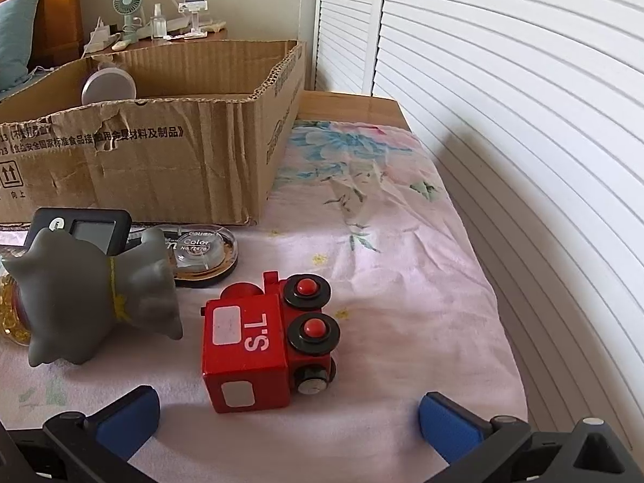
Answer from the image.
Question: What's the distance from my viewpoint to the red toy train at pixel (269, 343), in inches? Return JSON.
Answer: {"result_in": 5.4}

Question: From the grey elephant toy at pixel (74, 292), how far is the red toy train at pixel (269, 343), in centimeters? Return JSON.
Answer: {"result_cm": 7.7}

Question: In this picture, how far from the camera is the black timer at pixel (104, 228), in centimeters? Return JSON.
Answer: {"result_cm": 19.3}

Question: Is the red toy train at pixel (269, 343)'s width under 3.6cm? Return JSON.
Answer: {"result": false}

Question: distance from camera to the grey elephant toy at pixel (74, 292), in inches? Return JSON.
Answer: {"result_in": 5.5}

